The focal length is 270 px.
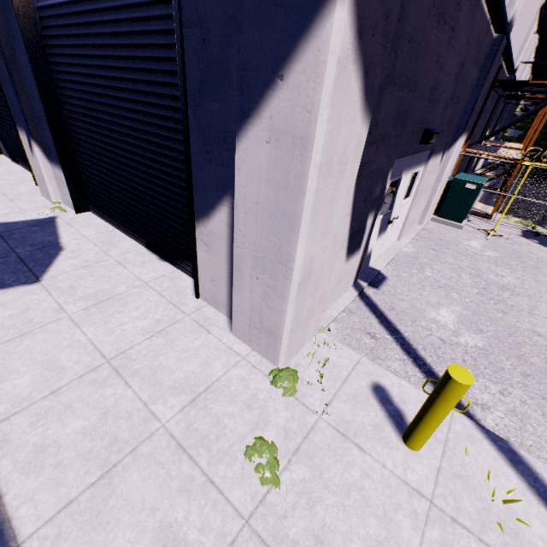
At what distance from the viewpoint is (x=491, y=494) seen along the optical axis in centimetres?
271

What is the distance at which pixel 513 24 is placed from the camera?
6.89m

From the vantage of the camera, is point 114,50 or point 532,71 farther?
point 532,71

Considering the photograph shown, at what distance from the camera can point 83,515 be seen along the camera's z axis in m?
2.31

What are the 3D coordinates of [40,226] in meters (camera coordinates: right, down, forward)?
(-5.54, -1.13, 6.50)

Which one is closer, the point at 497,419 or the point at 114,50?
the point at 497,419

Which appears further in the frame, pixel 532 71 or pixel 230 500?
pixel 532 71

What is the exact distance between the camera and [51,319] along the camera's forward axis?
4.10 metres

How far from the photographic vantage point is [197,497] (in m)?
2.49

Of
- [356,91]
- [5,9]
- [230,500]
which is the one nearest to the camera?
[356,91]

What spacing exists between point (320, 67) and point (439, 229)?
9.07 meters

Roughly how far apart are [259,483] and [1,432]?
2.66 meters

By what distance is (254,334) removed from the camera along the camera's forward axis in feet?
12.5

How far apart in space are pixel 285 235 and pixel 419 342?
338 centimetres

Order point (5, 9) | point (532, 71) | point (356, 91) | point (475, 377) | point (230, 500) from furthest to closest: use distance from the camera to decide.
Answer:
point (532, 71)
point (5, 9)
point (475, 377)
point (230, 500)
point (356, 91)

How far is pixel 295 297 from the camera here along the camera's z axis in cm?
311

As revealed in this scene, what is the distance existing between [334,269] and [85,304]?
4.09 meters

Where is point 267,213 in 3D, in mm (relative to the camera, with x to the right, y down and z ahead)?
(-57, -623, 2828)

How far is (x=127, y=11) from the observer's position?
12.2ft

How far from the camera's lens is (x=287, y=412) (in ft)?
10.6

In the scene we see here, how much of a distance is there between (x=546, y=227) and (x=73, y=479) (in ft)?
48.1

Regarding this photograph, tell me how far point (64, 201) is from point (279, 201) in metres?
7.79

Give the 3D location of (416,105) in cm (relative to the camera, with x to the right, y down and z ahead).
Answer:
(226, -265, 432)
